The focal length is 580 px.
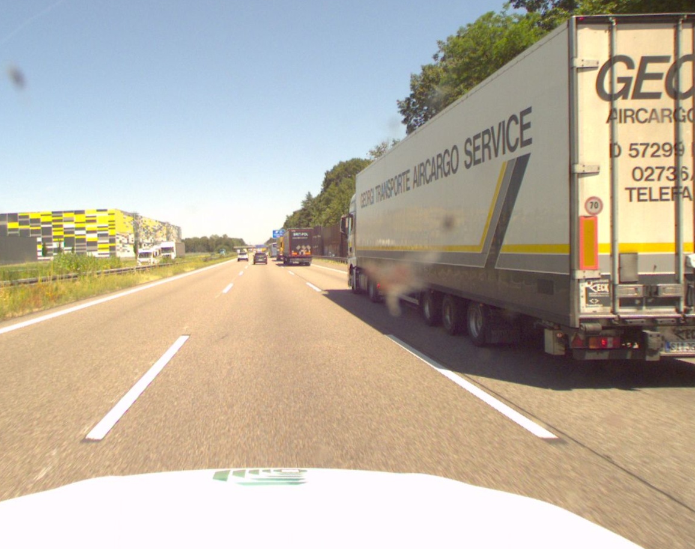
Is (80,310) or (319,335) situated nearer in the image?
(319,335)

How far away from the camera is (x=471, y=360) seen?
818 centimetres

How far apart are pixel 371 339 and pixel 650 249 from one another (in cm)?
511

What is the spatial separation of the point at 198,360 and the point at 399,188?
24.7 feet

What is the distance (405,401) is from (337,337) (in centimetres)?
438

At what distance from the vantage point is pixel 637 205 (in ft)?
19.2

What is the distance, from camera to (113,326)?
1159 cm

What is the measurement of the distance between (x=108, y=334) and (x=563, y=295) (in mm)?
7783

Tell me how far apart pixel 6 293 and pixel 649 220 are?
15512 mm

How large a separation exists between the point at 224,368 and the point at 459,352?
3.49 m

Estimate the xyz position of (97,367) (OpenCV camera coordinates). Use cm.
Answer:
(-334, 123, 737)

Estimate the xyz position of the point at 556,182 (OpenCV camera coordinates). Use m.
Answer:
(2.22, -1.01, 6.83)

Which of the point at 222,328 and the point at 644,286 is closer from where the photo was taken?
the point at 644,286

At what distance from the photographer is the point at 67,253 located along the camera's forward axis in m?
23.3

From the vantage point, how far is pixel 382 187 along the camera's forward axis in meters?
15.8

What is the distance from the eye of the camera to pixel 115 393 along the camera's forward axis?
6058 mm

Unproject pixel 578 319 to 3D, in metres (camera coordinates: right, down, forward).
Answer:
(2.31, 0.45, 6.51)

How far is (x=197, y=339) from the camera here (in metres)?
9.90

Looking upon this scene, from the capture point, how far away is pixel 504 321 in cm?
884

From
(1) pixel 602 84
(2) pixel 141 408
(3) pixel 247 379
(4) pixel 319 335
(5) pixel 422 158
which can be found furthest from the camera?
(5) pixel 422 158

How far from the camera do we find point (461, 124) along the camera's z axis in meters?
9.73

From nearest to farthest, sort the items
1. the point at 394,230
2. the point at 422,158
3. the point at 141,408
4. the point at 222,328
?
the point at 141,408 → the point at 222,328 → the point at 422,158 → the point at 394,230

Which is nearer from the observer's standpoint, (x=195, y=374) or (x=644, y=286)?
(x=644, y=286)
